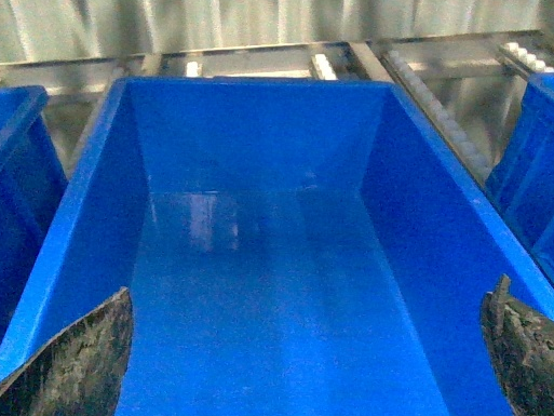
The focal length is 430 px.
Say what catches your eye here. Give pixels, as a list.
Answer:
- box (246, 84)

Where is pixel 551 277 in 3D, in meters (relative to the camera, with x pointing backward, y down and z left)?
(-0.473, 0.076, -0.300)

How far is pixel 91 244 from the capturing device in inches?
14.35

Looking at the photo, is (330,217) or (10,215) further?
(330,217)

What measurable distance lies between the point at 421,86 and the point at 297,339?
2.022ft

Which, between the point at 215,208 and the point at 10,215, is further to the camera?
the point at 215,208

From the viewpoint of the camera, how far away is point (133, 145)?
1.775 ft

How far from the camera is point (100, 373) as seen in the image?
0.085 m

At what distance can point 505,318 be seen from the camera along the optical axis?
0.091 m

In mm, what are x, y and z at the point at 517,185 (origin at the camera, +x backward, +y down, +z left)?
(-547, -29, -305)

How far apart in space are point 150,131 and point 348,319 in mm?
349

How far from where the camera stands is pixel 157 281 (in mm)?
506

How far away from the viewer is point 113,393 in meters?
0.092

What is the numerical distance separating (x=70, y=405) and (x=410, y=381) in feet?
1.317

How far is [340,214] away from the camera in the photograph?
621 millimetres

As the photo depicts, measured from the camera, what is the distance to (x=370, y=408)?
39.4cm

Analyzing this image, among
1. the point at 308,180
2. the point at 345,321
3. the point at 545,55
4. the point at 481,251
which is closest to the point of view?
the point at 481,251

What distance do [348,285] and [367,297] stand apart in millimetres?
27
